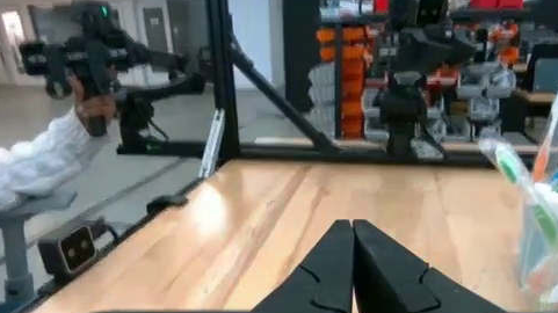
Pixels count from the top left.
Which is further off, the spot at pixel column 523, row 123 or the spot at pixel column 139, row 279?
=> The farther one is the spot at pixel column 523, row 123.
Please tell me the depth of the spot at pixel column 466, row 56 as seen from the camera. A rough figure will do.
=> Estimated at 50 cm.
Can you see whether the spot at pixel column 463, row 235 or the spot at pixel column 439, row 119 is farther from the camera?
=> The spot at pixel column 439, row 119 lies farther out.
